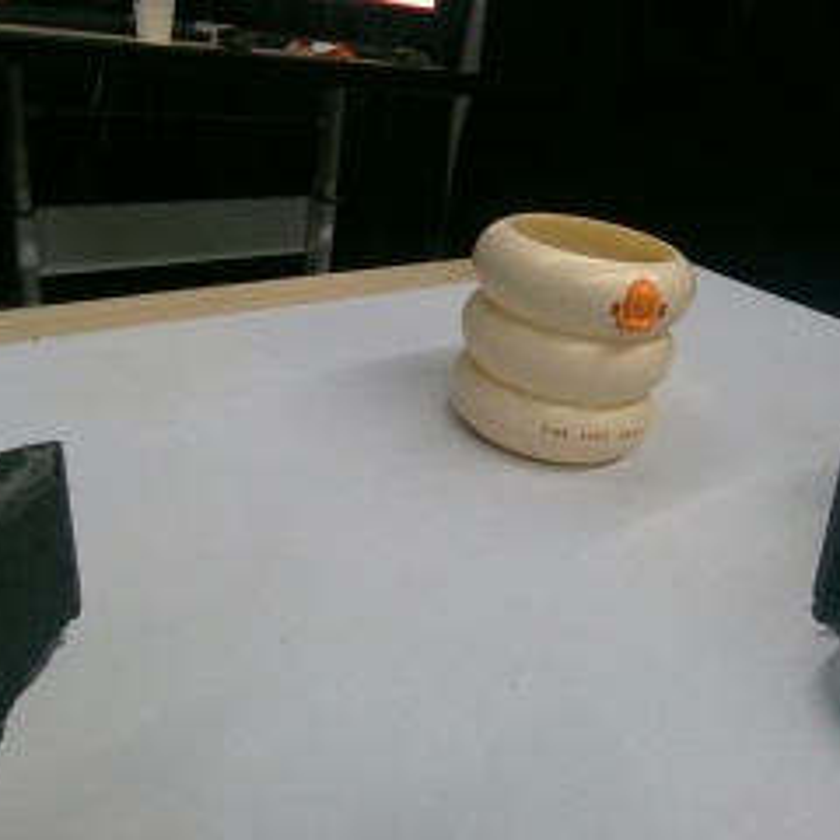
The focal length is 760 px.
How wide is the cream holder at column 586, row 292 from the gripper's point of view? A rough figure will do.
10 cm
From this vantage point, how far off is the cream holder at column 586, row 292? A rough figure will do.
32 cm
